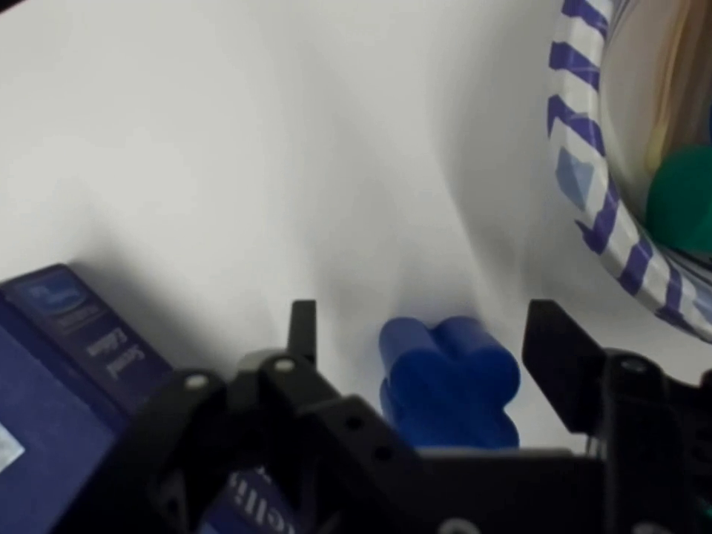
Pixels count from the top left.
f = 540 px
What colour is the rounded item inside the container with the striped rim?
Green
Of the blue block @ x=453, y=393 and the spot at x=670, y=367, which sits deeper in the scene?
The farther one is the spot at x=670, y=367.
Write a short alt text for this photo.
Gripper over a blue lobed object
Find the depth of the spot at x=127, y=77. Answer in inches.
The camera is 6.9 inches from the spot at x=127, y=77.
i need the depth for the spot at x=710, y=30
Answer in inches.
7.0 inches from the camera.
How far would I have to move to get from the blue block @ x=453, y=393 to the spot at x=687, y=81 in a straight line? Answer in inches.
Somewhere around 4.9 inches.
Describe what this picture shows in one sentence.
Black gripper fingers sit on either side of a blue lobed object on a white surface, with a dark blue box at the left and a round container with a striped rim at the right.
